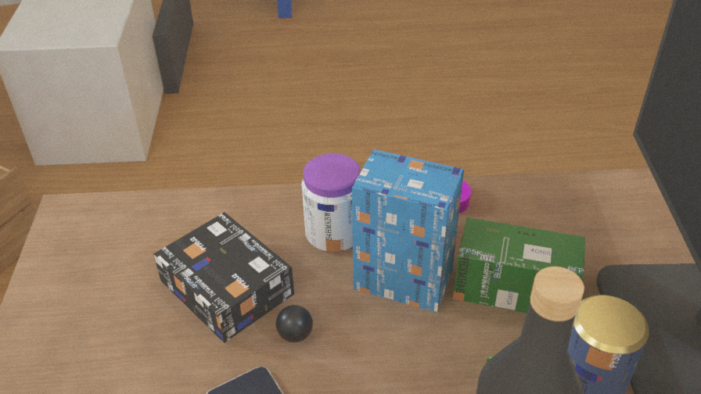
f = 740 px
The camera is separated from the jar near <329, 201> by 33.0in.
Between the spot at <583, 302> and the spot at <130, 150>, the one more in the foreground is the spot at <583, 302>.
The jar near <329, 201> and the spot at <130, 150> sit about 69.9in from each other.
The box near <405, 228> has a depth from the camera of 29.8in.
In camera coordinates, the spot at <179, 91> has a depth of 110.6in.
